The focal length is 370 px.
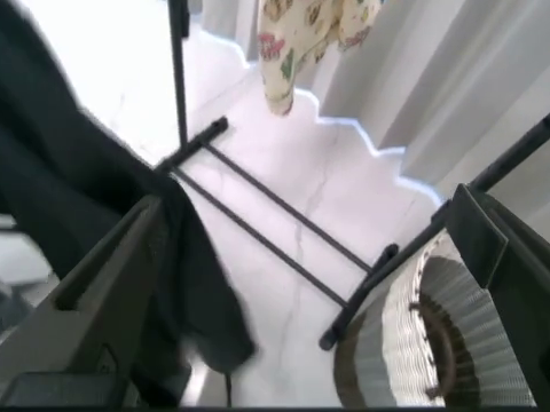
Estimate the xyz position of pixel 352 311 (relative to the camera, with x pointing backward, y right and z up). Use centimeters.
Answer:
(-103.3, 21.9, -29.8)

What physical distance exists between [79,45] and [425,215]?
1397 millimetres

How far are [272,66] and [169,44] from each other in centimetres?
102.4

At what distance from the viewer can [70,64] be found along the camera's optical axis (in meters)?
1.33

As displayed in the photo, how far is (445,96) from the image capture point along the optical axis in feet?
3.46

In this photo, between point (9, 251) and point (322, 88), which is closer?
point (9, 251)

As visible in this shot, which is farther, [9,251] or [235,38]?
[235,38]

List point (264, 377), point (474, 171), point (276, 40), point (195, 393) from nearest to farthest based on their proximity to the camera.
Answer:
1. point (276, 40)
2. point (195, 393)
3. point (264, 377)
4. point (474, 171)

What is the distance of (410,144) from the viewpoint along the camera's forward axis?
1.27 m

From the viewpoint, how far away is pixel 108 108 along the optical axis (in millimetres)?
1263

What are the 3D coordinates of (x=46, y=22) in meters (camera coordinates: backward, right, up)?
(-1.401, -0.863, 0.696)

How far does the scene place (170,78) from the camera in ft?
4.48

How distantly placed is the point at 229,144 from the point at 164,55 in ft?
1.54

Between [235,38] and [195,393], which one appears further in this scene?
[235,38]

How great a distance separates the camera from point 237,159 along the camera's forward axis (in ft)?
4.12

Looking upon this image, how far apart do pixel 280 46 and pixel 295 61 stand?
51 mm

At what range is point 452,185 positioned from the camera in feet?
3.97

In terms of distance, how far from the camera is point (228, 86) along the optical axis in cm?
139.1

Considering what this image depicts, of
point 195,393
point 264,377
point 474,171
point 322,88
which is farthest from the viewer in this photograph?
point 322,88

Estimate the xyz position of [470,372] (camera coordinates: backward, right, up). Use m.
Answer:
(-0.873, 0.474, -0.404)

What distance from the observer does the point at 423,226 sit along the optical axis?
1226 mm

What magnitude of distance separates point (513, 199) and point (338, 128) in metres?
0.62

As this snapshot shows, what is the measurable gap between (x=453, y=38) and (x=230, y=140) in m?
0.74
